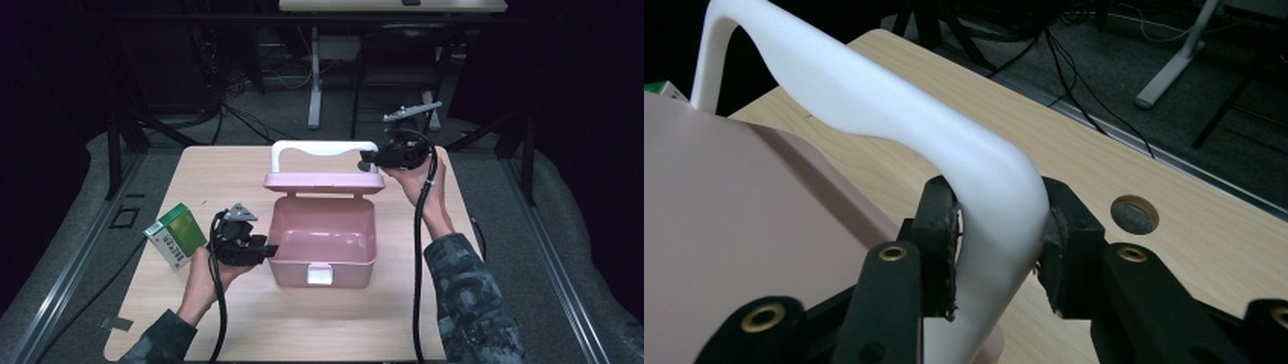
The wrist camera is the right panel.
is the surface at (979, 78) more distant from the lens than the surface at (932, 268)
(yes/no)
Yes.
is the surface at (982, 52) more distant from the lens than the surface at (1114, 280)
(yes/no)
Yes.
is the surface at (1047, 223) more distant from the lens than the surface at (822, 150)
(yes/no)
No.
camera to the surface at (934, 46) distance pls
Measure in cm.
162.0
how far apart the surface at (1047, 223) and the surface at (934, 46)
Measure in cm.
168.5
